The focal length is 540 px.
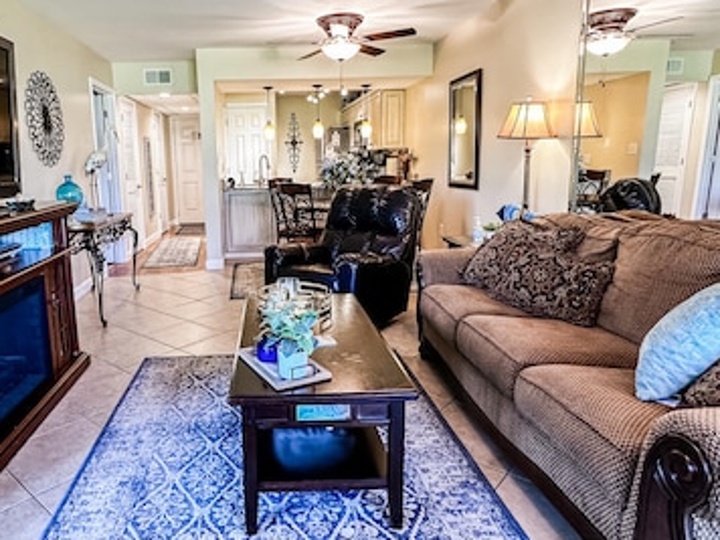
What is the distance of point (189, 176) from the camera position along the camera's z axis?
33.2ft

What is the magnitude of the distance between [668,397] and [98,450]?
2.19 meters

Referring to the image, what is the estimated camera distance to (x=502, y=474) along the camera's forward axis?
2.30m

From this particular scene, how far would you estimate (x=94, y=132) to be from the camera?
5483mm

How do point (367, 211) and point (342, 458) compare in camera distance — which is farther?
point (367, 211)

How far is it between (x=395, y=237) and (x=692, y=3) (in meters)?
2.17

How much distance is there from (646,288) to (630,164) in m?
1.14

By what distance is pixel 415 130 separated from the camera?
7.59 m

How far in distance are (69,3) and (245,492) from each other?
394 cm

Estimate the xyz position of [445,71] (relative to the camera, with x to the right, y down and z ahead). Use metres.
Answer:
(0.87, -2.15, 6.05)

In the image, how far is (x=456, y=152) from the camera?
5.81 metres

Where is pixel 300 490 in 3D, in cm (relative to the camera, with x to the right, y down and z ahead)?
(-21, 73, 179)

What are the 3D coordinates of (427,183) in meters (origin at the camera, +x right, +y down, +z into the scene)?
(0.61, -0.85, 5.41)

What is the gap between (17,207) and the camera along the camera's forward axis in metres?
2.49

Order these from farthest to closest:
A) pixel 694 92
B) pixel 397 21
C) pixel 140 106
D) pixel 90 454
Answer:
1. pixel 140 106
2. pixel 397 21
3. pixel 694 92
4. pixel 90 454

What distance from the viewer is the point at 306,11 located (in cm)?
452

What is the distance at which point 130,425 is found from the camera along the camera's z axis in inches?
98.7

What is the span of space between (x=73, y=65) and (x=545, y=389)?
16.7 feet

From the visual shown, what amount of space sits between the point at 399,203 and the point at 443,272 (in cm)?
102

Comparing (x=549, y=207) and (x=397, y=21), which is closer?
(x=549, y=207)

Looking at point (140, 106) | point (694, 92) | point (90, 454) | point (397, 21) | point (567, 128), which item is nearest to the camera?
point (90, 454)

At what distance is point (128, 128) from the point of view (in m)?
6.84
